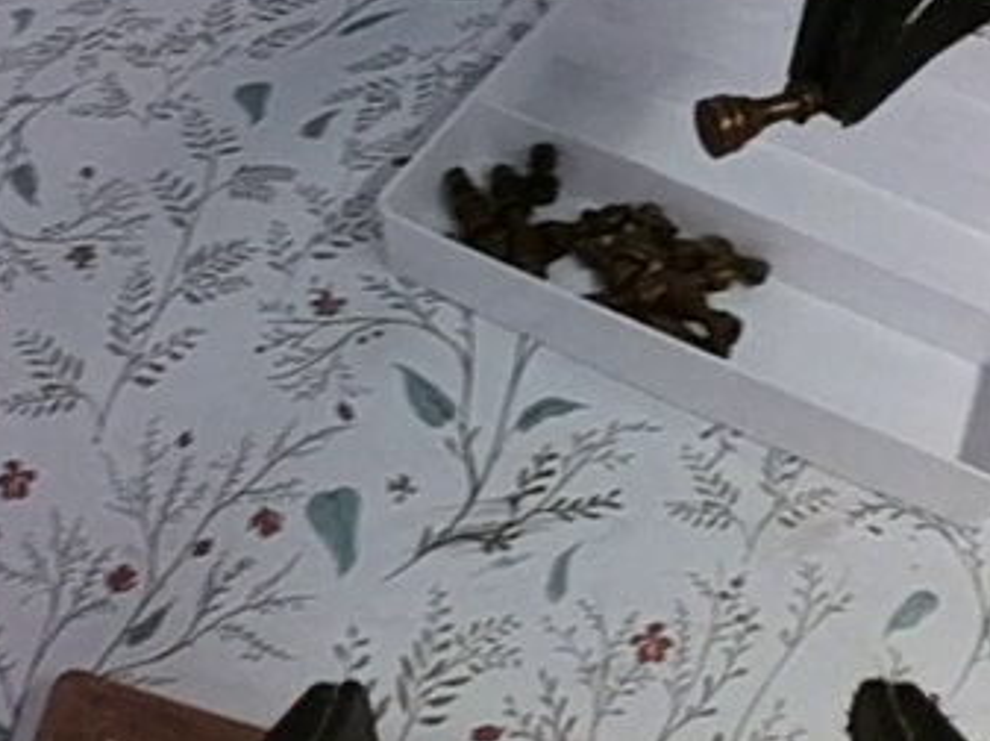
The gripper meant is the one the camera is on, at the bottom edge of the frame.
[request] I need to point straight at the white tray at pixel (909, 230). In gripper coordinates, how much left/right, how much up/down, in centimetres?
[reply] Shift 13.7 centimetres right and 11.0 centimetres down.
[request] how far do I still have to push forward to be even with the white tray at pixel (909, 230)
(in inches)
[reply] About 13.6 inches along the axis.
